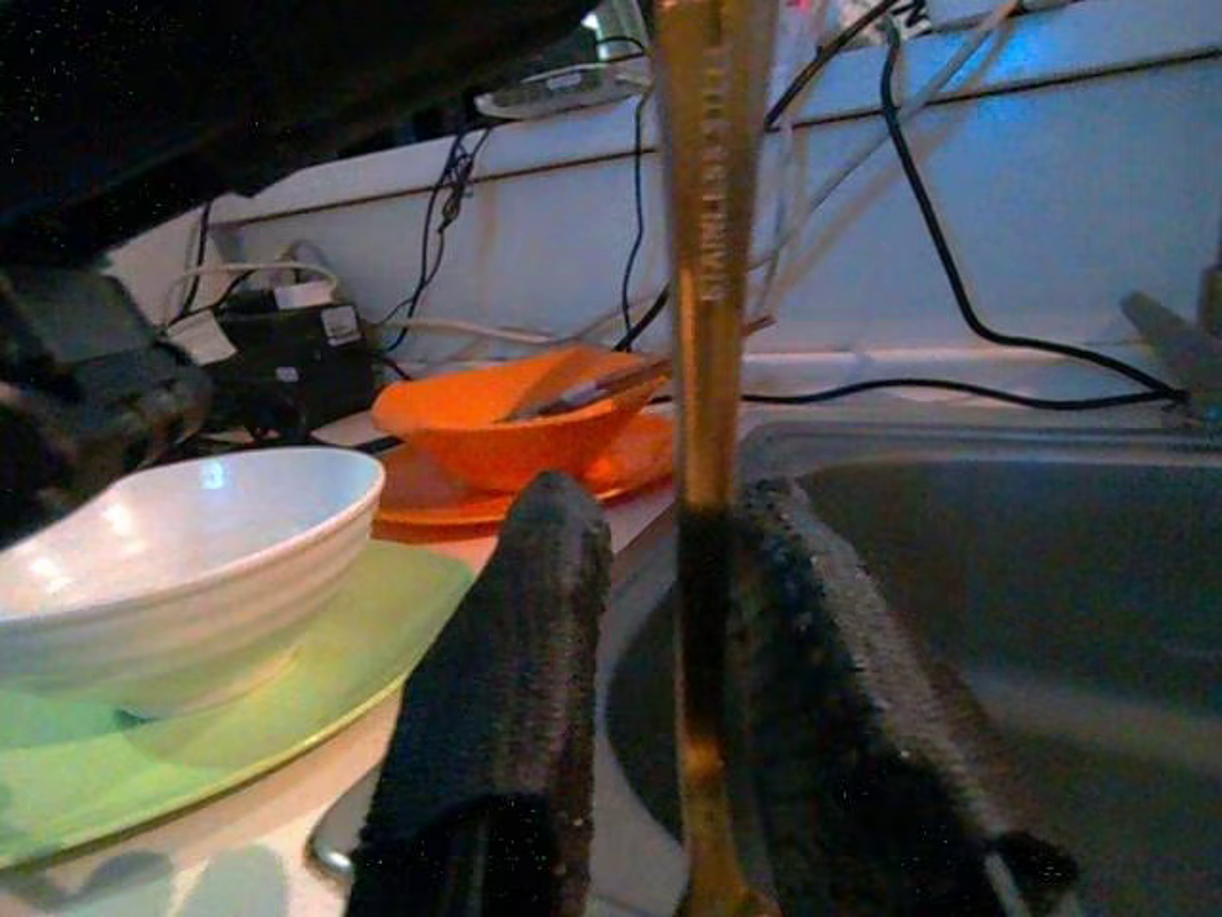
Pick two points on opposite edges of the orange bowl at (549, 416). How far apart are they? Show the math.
Actual size ~ 13.5 cm
Edges: (417, 444), (649, 395)
Size in the image = sqrt((649 - 417)**2 + (444 - 395)**2) = 237 px
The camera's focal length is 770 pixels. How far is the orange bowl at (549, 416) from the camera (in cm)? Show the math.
Distance from the camera = focal length * actual size / size in the image = 770 * 13.5 / 237 = 43.9 cm
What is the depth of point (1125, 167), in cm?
43.5
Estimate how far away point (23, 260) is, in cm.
8.4
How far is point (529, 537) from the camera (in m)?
0.09
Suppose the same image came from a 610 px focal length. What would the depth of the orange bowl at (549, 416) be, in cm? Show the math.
Distance from the camera = focal length * actual size / size in the image = 610 * 13.5 / 237 = 34.7 cm
